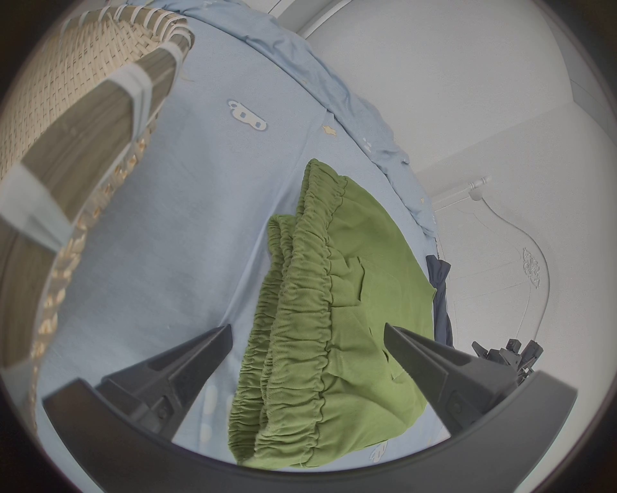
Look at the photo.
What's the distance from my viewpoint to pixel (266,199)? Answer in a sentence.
Measured from the camera, pixel (266,199) is 0.126 meters away.
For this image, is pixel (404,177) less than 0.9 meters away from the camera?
yes
